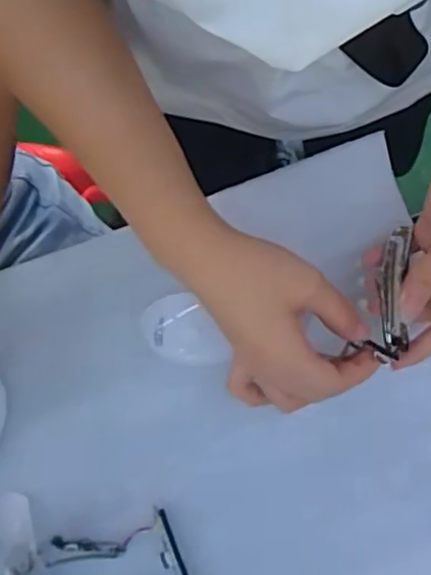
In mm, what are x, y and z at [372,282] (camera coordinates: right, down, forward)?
(101, -4, 411)

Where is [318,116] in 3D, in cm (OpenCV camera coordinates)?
(7.1, -11.8, 43.5)

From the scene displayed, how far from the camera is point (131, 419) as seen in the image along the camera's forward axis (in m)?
0.481

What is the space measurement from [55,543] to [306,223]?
26.1 cm

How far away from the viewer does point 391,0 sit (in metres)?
0.247

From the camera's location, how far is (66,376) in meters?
0.482

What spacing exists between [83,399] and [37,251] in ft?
0.719

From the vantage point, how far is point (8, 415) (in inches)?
18.62

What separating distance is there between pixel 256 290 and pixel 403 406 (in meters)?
0.163

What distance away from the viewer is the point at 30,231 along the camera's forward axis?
66.9cm

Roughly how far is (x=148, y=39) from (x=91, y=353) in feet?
0.711

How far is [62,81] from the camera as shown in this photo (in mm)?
340

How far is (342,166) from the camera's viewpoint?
45.0cm

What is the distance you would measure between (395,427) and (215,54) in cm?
27.1

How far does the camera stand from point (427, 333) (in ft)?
1.276

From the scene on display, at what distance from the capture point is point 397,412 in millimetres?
449

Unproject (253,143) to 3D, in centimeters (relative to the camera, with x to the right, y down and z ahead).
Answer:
(6.0, -22.2, 98.6)
